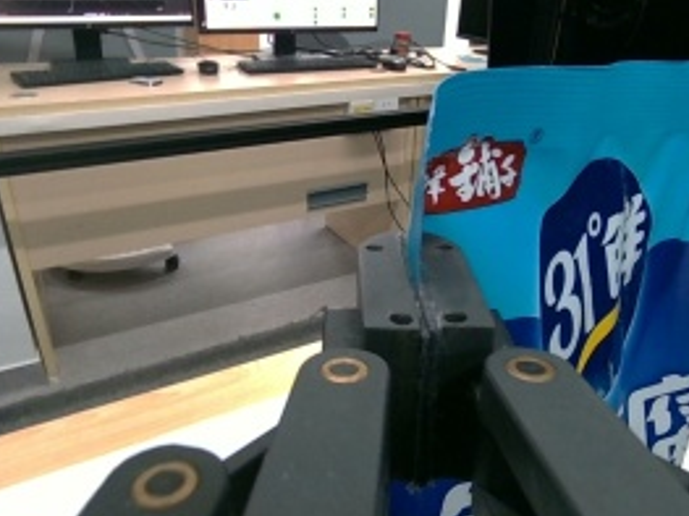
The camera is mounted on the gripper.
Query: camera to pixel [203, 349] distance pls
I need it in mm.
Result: around 1684 mm
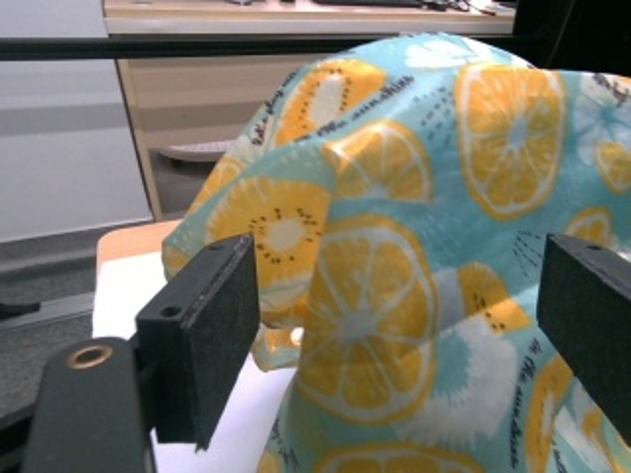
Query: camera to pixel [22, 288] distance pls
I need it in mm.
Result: around 1368 mm
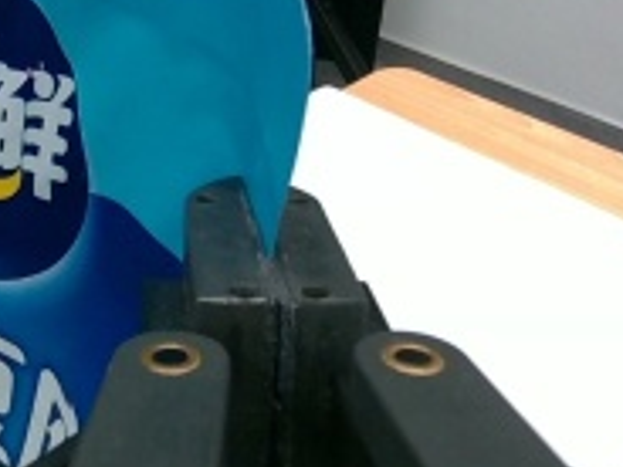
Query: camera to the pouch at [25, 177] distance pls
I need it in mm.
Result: around 156 mm
